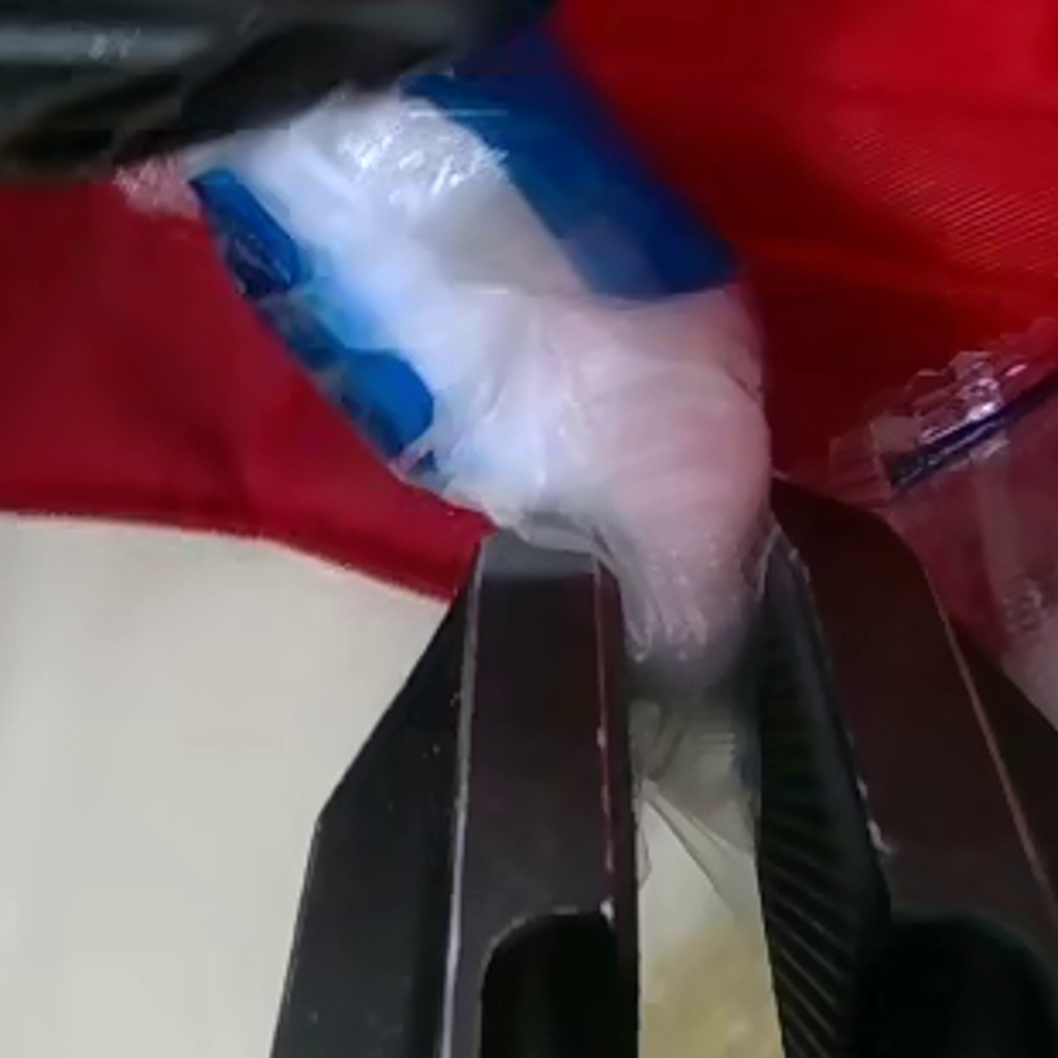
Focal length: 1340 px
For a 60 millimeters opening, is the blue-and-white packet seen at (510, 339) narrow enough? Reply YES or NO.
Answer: YES
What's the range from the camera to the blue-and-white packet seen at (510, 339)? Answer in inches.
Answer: 3.1 inches
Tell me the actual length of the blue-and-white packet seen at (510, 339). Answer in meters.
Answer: 0.038 meters
